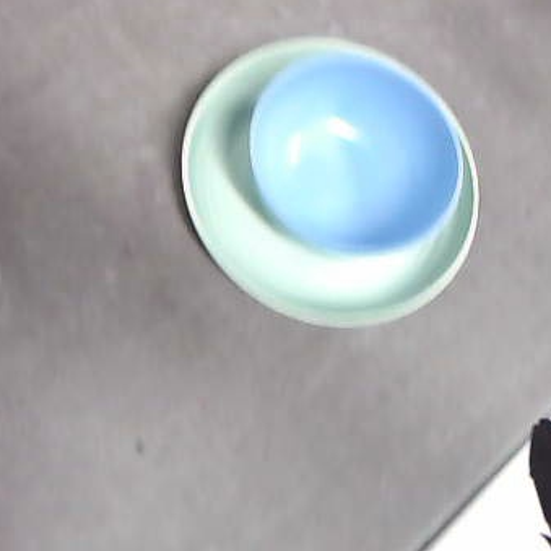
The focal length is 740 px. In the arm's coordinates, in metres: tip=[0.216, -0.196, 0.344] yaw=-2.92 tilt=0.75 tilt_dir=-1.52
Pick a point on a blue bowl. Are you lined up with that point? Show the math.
Blue bowl: pixel (355, 148)
Spot straight below the gripper: (175, 525)
Offset right in the picture ≈ 0.114 m
Offset up in the picture ≈ 0.247 m
Picture right, in the arm's axes = (cos(yaw), sin(yaw)) = (cos(-2.92), sin(-2.92)) = (-0.976, -0.220)
Picture up, in the arm's axes = (-sin(yaw), cos(yaw)) = (0.220, -0.976)
Move = offset right * picture right + offset up * picture up = 0.114 * (-0.976, -0.220) + 0.247 * (0.220, -0.976) = (-0.057, -0.266) m
Target = tip + move = (0.216, -0.196) + (-0.057, -0.266) = (0.159, -0.462) m
Distance to move = sqrt((-0.057)^2 + (-0.266)^2) = 0.272 m
Lined up (within 0.02 m)? 0.272 >= 0.02, so no
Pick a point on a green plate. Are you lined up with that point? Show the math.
Green plate: pixel (330, 290)
Spot straight below the gripper: (175, 525)
Offset right in the picture ≈ 0.094 m
Offset up in the picture ≈ 0.144 m
Picture right, in the arm's axes = (cos(yaw), sin(yaw)) = (cos(-2.92), sin(-2.92)) = (-0.976, -0.220)
Picture up, in the arm's axes = (-sin(yaw), cos(yaw)) = (0.220, -0.976)
Move = offset right * picture right + offset up * picture up = 0.094 * (-0.976, -0.220) + 0.144 * (0.220, -0.976) = (-0.060, -0.161) m
Target = tip + move = (0.216, -0.196) + (-0.060, -0.161) = (0.156, -0.357) m
Distance to move = sqrt((-0.060)^2 + (-0.161)^2) = 0.172 m
Lined up (within 0.02 m)? 0.172 >= 0.02, so no
